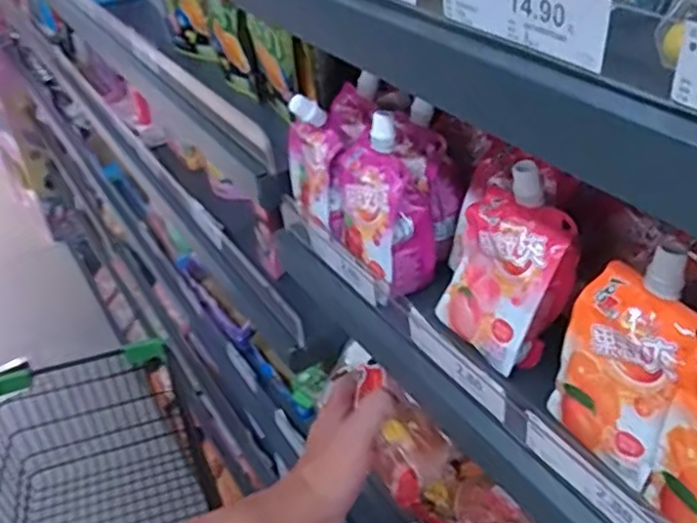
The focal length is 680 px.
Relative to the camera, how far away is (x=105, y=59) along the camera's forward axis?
4.650ft

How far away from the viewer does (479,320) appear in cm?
48.5

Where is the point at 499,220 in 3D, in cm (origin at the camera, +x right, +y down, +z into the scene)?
(10.2, -2.8, 46.2)

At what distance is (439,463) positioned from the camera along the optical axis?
57.6cm

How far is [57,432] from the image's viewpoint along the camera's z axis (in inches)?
57.35

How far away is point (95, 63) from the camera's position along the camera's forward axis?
1531mm

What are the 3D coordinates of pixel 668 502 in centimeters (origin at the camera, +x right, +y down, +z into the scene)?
(18.2, 13.7, 38.9)

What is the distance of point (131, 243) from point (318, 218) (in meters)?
1.356

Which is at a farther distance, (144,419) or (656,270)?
(144,419)

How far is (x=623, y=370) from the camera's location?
1.285ft

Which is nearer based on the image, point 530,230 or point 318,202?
point 530,230

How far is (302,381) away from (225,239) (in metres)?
0.275

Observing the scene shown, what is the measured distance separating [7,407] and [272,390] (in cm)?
65.7

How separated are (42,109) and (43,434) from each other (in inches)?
63.35

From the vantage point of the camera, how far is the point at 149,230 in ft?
4.870

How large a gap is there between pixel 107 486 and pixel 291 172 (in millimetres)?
1182

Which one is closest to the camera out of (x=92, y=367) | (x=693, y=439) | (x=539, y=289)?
(x=693, y=439)

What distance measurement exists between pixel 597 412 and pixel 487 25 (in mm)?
235

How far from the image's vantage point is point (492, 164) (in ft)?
1.718

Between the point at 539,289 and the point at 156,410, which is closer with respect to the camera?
the point at 539,289

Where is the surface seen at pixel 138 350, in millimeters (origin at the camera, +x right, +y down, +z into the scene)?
(-445, 189, 1448)

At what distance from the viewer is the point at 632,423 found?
390mm

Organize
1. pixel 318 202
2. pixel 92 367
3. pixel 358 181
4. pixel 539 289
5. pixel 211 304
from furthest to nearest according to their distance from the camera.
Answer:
pixel 92 367, pixel 211 304, pixel 318 202, pixel 358 181, pixel 539 289
